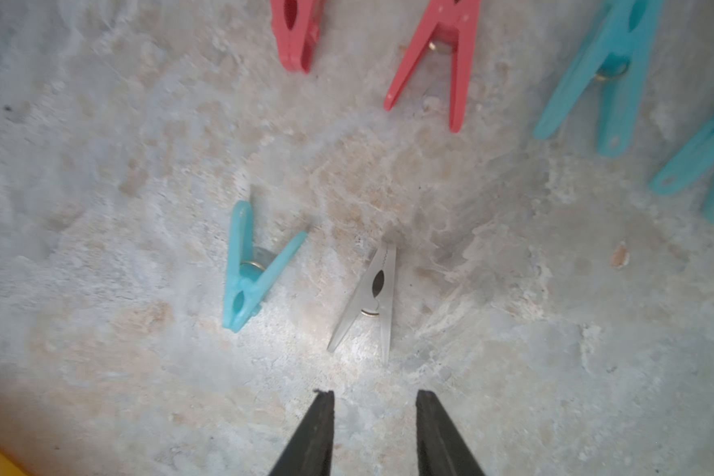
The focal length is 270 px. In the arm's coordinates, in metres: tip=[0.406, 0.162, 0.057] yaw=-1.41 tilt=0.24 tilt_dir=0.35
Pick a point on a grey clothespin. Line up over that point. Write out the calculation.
Grey clothespin: pixel (374, 301)
Spot straight below the gripper: (381, 334)
Error right in the image ≈ -0.004 m
Error up in the image ≈ 0.017 m
Image right, in the arm's axes = (cos(yaw), sin(yaw)) = (cos(-1.41), sin(-1.41)) = (0.160, -0.987)
Image up, in the arm's axes = (-sin(yaw), cos(yaw)) = (0.987, 0.160)
Move = error right × image right + error up × image up = -0.004 × (0.160, -0.987) + 0.017 × (0.987, 0.160) = (0.016, 0.007) m
Target = tip + move = (0.406, 0.162) + (0.016, 0.007) = (0.422, 0.169) m
Length of the move = √(0.016² + 0.007²) = 0.017 m
Already lined up (within 0.02 m)? 0.017 < 0.02, so yes
